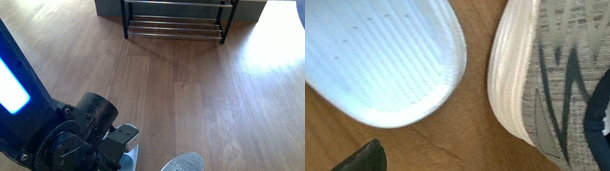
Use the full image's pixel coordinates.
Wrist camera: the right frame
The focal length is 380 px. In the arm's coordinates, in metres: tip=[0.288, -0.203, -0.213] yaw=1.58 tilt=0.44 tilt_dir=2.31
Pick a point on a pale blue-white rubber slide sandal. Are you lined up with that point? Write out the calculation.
Pale blue-white rubber slide sandal: pixel (332, 2)
Where the gripper would land: (449, 65)
Offset right in the picture ≈ -0.056 m
Offset up in the picture ≈ 0.032 m
Picture right, in the arm's axes = (cos(yaw), sin(yaw)) = (cos(1.58), sin(1.58)) = (-0.009, 1.000)
Picture up, in the arm's axes = (-sin(yaw), cos(yaw)) = (-1.000, -0.009)
Move = offset right × picture right + offset up × picture up = -0.056 × (-0.009, 1.000) + 0.032 × (-1.000, -0.009) = (-0.031, -0.056) m
New position = tip + move = (0.288, -0.203) + (-0.031, -0.056) = (0.257, -0.259) m
Distance to move = √((-0.031)² + (-0.056)²) = 0.064 m
Lined up (within 0.02 m)? 0.064 ≥ 0.02, so no
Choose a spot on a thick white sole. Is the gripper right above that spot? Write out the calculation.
Thick white sole: pixel (516, 49)
Where the gripper would land: (449, 65)
Offset right in the picture ≈ 0.034 m
Offset up in the picture ≈ 0.009 m
Picture right, in the arm's axes = (cos(yaw), sin(yaw)) = (cos(1.58), sin(1.58)) = (-0.009, 1.000)
Picture up, in the arm's axes = (-sin(yaw), cos(yaw)) = (-1.000, -0.009)
Move = offset right × picture right + offset up × picture up = 0.034 × (-0.009, 1.000) + 0.009 × (-1.000, -0.009) = (-0.009, 0.034) m
New position = tip + move = (0.288, -0.203) + (-0.009, 0.034) = (0.279, -0.169) m
Distance to move = √((-0.009)² + 0.034²) = 0.035 m
Lined up (within 0.02 m)? 0.035 ≥ 0.02, so no
